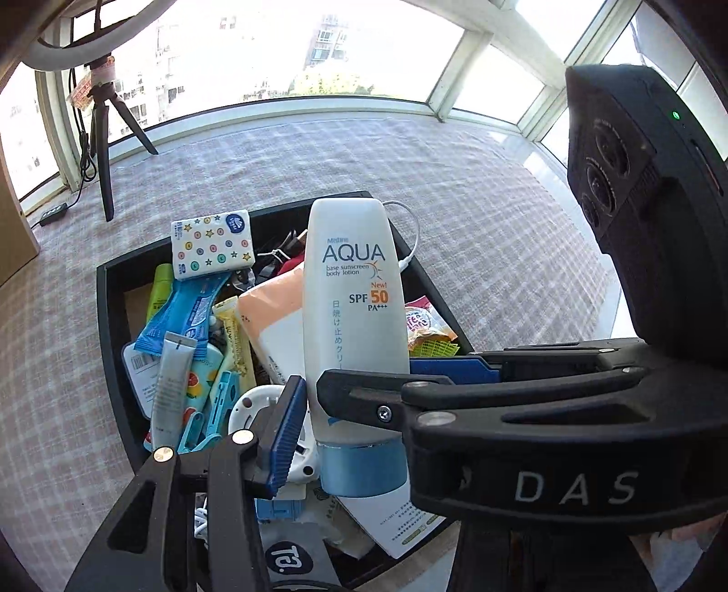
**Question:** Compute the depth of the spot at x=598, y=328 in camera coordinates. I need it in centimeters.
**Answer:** around 42.0 cm

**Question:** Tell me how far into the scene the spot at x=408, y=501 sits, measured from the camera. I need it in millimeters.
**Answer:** around 156 mm

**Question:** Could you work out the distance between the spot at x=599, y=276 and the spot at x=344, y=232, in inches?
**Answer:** around 29.8 in

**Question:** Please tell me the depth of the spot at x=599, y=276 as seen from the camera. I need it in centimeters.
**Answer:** around 52.6 cm

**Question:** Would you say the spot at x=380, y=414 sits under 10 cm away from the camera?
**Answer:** yes

